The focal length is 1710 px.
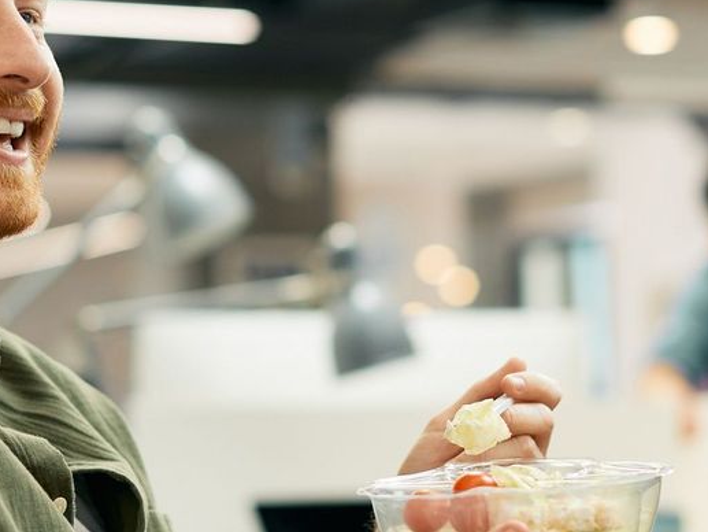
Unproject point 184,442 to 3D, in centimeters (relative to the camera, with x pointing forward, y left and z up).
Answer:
(300, 30, -31)

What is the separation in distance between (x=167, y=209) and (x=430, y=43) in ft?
17.6

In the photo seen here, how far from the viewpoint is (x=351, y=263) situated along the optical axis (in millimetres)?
3311

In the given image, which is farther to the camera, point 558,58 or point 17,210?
point 558,58

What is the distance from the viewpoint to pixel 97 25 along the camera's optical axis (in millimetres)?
7769

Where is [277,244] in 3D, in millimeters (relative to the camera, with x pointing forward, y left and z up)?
(9385, 421, 116)

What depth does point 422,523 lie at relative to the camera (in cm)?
106

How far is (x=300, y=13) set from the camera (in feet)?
27.2

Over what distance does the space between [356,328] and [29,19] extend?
1.82 metres

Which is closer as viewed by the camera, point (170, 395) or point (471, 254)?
point (170, 395)

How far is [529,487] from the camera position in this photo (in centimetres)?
105

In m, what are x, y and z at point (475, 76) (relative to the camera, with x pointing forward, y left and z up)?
(9.57, -0.68, 1.06)

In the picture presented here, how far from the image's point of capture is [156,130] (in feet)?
13.2

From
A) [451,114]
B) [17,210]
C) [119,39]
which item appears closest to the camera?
[17,210]

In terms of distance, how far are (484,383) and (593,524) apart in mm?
276

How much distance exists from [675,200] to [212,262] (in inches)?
111

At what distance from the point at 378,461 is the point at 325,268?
21.7 inches

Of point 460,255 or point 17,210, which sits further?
point 460,255

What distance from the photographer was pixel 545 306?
11552 mm

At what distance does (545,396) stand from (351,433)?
1.78 metres

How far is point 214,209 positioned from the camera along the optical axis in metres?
3.98

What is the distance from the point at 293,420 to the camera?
305 cm

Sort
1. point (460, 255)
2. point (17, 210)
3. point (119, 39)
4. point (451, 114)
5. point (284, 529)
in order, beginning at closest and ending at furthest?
1. point (17, 210)
2. point (284, 529)
3. point (119, 39)
4. point (451, 114)
5. point (460, 255)
